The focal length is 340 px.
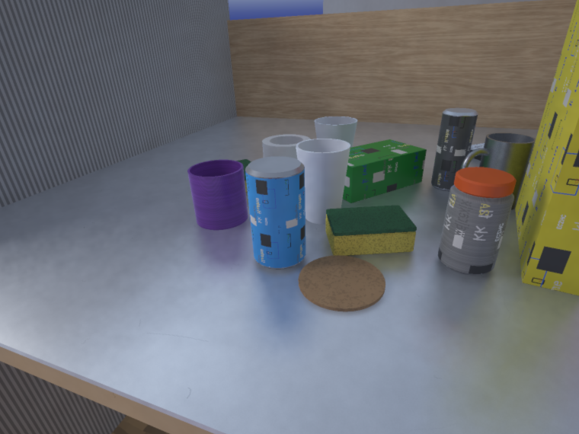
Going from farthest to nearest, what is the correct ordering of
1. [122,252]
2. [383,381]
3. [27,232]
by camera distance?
[27,232], [122,252], [383,381]

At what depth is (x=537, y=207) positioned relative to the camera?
1.234ft

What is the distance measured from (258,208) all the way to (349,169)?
0.745 feet

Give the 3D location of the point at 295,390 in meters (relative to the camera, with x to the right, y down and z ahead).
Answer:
(0.005, 0.135, 0.267)

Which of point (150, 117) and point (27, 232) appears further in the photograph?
point (150, 117)

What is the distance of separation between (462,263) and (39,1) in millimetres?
812

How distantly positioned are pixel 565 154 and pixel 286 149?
494 mm

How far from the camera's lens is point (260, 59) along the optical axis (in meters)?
1.17

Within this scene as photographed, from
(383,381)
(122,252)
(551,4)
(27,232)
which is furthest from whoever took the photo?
(551,4)

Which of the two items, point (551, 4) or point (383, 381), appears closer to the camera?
point (383, 381)

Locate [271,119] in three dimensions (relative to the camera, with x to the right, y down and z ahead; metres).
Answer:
(-0.064, -0.350, 1.228)

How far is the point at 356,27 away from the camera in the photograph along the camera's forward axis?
102.3 cm

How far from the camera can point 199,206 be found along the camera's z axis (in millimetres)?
495

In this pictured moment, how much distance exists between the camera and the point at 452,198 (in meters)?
0.37

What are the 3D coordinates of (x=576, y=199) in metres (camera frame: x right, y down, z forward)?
(0.267, -0.016, 0.317)

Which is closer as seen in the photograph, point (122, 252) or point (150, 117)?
point (122, 252)

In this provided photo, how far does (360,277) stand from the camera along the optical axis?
0.38m

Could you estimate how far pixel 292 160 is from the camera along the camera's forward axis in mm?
391

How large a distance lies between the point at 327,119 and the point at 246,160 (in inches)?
8.02

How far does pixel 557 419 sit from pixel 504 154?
0.37 meters

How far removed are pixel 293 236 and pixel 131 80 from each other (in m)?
0.68

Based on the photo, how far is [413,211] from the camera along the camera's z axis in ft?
1.76

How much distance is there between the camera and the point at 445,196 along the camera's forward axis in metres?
0.58
